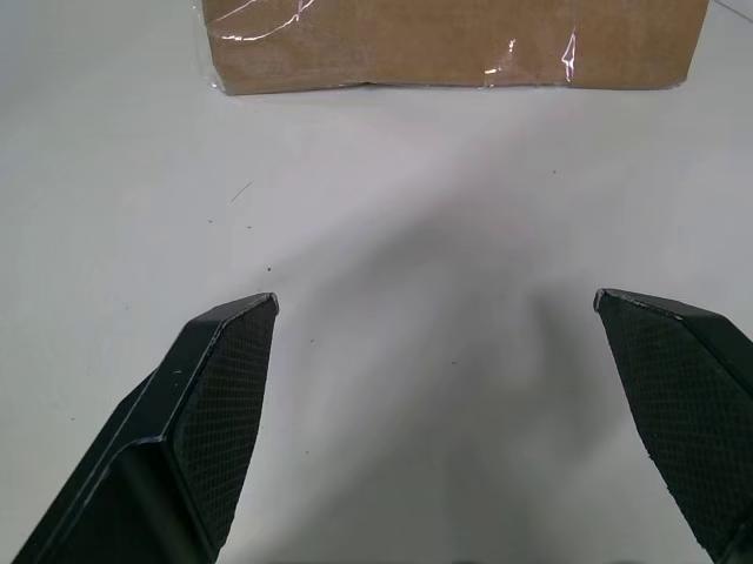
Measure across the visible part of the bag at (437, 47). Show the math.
Actual size ≈ 20.5 cm
Edge pixels: (210, 47), (694, 47)
Size in the image = 694 - 210 = 484 px
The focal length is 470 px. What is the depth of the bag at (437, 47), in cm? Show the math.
Depth = focal length * actual size / size in the image = 470 * 20.5 / 484 = 19.9 cm
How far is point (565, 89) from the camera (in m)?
0.21
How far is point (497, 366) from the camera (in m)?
0.14
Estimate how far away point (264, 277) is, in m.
0.16
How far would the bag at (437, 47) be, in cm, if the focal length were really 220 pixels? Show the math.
Depth = focal length * actual size / size in the image = 220 * 20.5 / 484 = 9.3 cm
